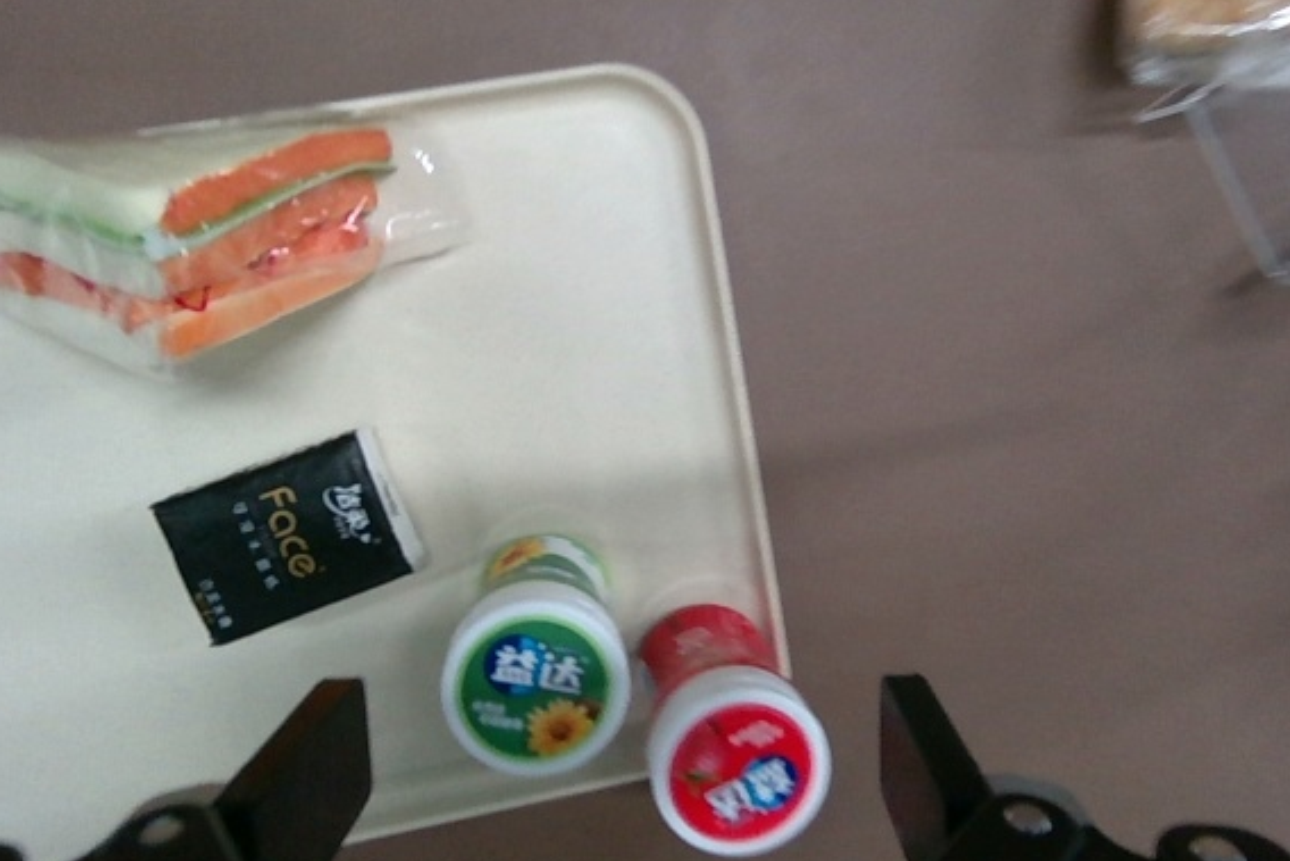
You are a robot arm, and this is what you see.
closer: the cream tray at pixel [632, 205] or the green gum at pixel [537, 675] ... the green gum
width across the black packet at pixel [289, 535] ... 73 mm
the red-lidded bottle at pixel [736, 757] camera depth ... 265 mm
